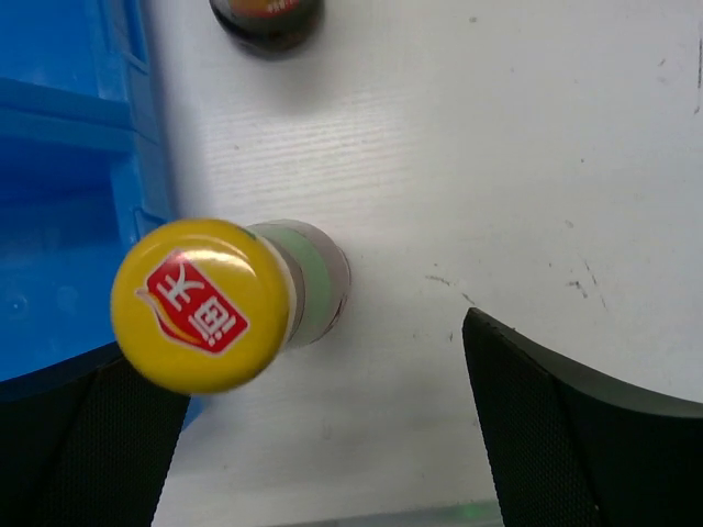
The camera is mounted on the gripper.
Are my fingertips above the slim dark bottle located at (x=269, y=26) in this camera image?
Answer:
No.
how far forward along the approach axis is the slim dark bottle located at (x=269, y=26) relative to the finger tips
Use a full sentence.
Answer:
Depth-wise, along the approach, the slim dark bottle located at (x=269, y=26) lies in front of the fingers by 164 mm.
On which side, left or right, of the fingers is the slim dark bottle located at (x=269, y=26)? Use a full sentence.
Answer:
To bring the tool in line with the slim dark bottle located at (x=269, y=26), nudge it left.
